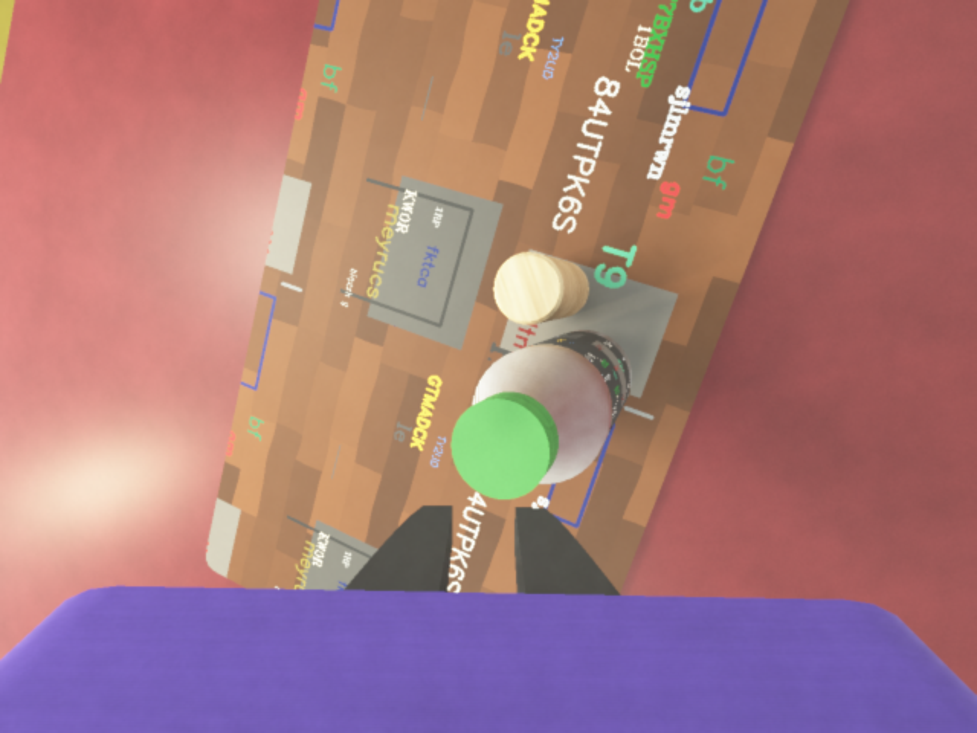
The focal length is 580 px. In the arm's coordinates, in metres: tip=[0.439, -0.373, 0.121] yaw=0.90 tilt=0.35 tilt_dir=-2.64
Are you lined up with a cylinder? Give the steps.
Cylinder: at (539, 289)
Going straight down, the gripper lands at: (507, 495)
Offset right in the image ≈ -0.012 m (measured in the arm's xy plane; from this camera angle, the point appears right of the landing spot)
Offset up in the image ≈ 0.060 m
Image right, in the arm's axes = (cos(yaw), sin(yaw)) = (cos(0.90), sin(0.90)) = (0.622, 0.783)
Image up, in the arm's axes = (-sin(yaw), cos(yaw)) = (-0.783, 0.622)
Move = offset right × image right + offset up × image up = -0.012 × (0.622, 0.783) + 0.060 × (-0.783, 0.622) = (-0.054, 0.028) m
Target = tip + move = (0.439, -0.373) + (-0.054, 0.028) = (0.385, -0.345) m
Length of the move = √((-0.054)² + 0.028²) = 0.061 m
Lined up (within 0.02 m)? 0.061 ≥ 0.02, so no
